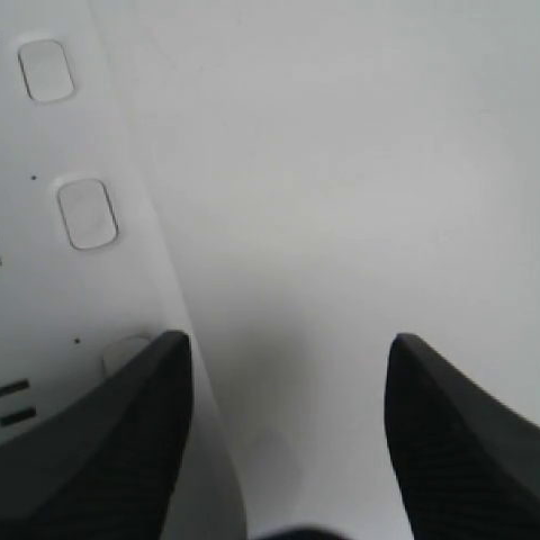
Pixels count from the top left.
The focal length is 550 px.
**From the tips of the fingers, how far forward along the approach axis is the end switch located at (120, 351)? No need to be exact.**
Around 1 cm

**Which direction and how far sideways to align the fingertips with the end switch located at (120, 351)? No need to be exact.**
4 cm left

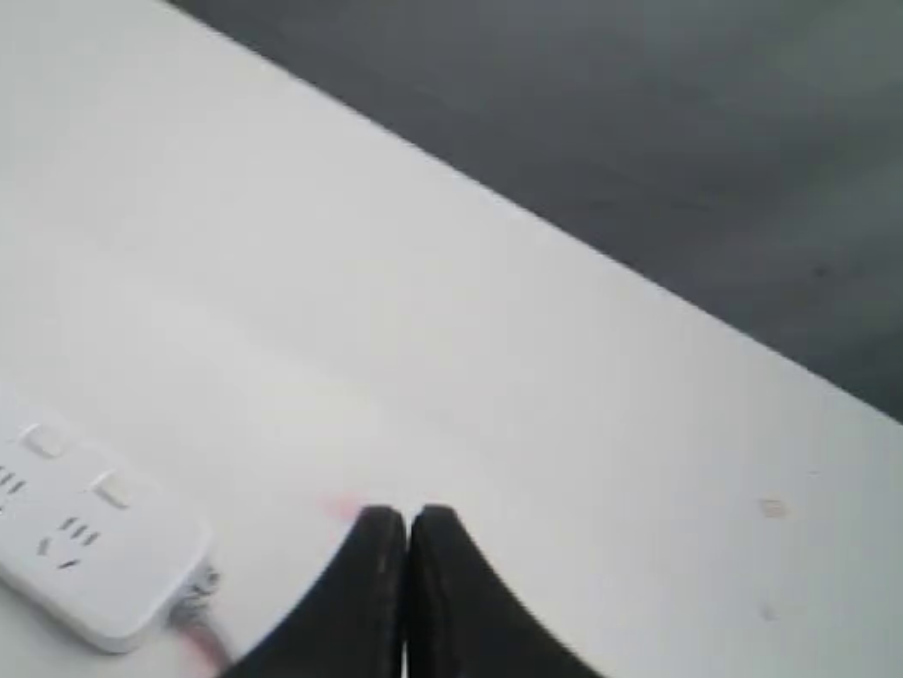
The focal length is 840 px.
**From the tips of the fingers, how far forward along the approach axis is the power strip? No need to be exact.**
Around 24 cm

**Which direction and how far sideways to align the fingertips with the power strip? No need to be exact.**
17 cm left

